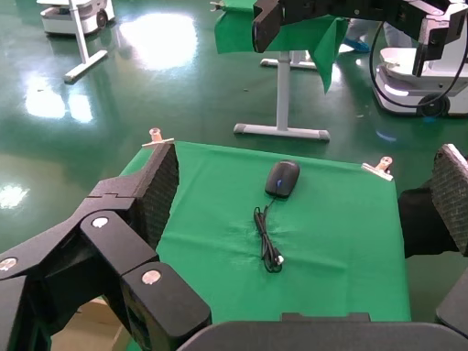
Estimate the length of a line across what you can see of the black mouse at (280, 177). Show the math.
Physical span ≈ 6.1 cm
Edges: (268, 173), (296, 183)
Span in pixels = sqrt((296 - 268)^2 + (183 - 173)^2) = 30 px
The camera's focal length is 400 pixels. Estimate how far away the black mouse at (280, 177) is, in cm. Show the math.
Distance from the camera = focal length * physical span / span in pixels = 400 * 6.1 / 30 = 81.3 cm
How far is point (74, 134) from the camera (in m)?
2.389
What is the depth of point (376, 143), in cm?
234.9
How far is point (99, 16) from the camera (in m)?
3.814
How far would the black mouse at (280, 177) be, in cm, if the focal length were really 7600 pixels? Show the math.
Distance from the camera = focal length * physical span / span in pixels = 7600 * 6.1 / 30 = 1545.3 cm
